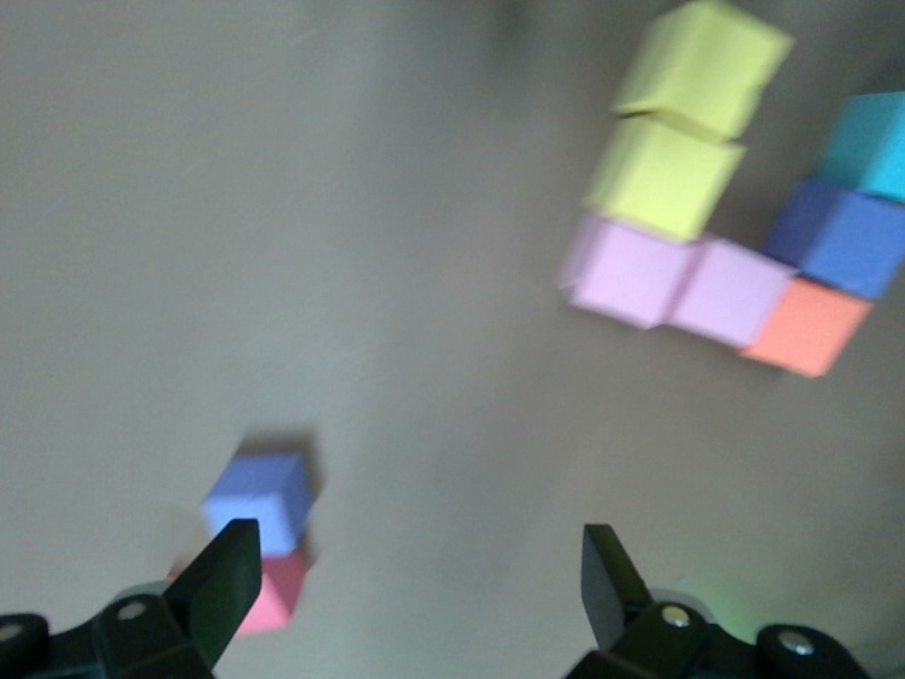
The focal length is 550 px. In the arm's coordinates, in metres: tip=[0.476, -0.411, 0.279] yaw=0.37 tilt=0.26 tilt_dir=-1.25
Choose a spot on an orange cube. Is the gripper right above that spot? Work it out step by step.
Orange cube: at (815, 318)
Where the gripper would land: (447, 299)
Offset right in the picture ≈ 0.258 m
Offset up in the picture ≈ -0.004 m
Picture right, in the arm's axes = (cos(yaw), sin(yaw)) = (cos(0.37), sin(0.37)) = (0.932, 0.362)
Picture up, in the arm's axes = (-sin(yaw), cos(yaw)) = (-0.362, 0.932)
Move = offset right · picture right + offset up · picture up = 0.258 · (0.932, 0.362) + (-0.004) · (-0.362, 0.932) = (0.242, 0.090) m
New position = tip + move = (0.476, -0.411) + (0.242, 0.090) = (0.718, -0.321) m
Length of the move = √(0.242² + 0.090²) = 0.258 m
Lined up (within 0.02 m)? 0.258 ≥ 0.02, so no
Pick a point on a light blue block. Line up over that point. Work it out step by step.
Light blue block: at (866, 149)
Where the gripper would land: (447, 299)
Offset right in the picture ≈ 0.277 m
Offset up in the picture ≈ 0.107 m
Picture right, in the arm's axes = (cos(yaw), sin(yaw)) = (cos(0.37), sin(0.37)) = (0.932, 0.362)
Picture up, in the arm's axes = (-sin(yaw), cos(yaw)) = (-0.362, 0.932)
Move = offset right · picture right + offset up · picture up = 0.277 · (0.932, 0.362) + 0.107 · (-0.362, 0.932) = (0.219, 0.200) m
New position = tip + move = (0.476, -0.411) + (0.219, 0.200) = (0.695, -0.211) m
Length of the move = √(0.219² + 0.200²) = 0.297 m
Lined up before the move (within 0.02 m)? 0.297 ≥ 0.02, so no
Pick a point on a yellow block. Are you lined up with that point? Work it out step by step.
Yellow block: at (661, 177)
Where the gripper would land: (447, 299)
Offset right in the picture ≈ 0.139 m
Offset up in the picture ≈ 0.093 m
Picture right, in the arm's axes = (cos(yaw), sin(yaw)) = (cos(0.37), sin(0.37)) = (0.932, 0.362)
Picture up, in the arm's axes = (-sin(yaw), cos(yaw)) = (-0.362, 0.932)
Move = offset right · picture right + offset up · picture up = 0.139 · (0.932, 0.362) + 0.093 · (-0.362, 0.932) = (0.096, 0.137) m
New position = tip + move = (0.476, -0.411) + (0.096, 0.137) = (0.572, -0.274) m
Length of the move = √(0.096² + 0.137²) = 0.167 m
Lined up (within 0.02 m)? 0.167 ≥ 0.02, so no
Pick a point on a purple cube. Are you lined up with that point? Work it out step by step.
Purple cube: at (730, 296)
Where the gripper would land: (447, 299)
Offset right in the picture ≈ 0.194 m
Offset up in the picture ≈ 0.015 m
Picture right, in the arm's axes = (cos(yaw), sin(yaw)) = (cos(0.37), sin(0.37)) = (0.932, 0.362)
Picture up, in the arm's axes = (-sin(yaw), cos(yaw)) = (-0.362, 0.932)
Move = offset right · picture right + offset up · picture up = 0.194 · (0.932, 0.362) + 0.015 · (-0.362, 0.932) = (0.175, 0.084) m
New position = tip + move = (0.476, -0.411) + (0.175, 0.084) = (0.651, -0.327) m
Length of the move = √(0.175² + 0.084²) = 0.194 m
Lined up (within 0.02 m)? 0.194 ≥ 0.02, so no
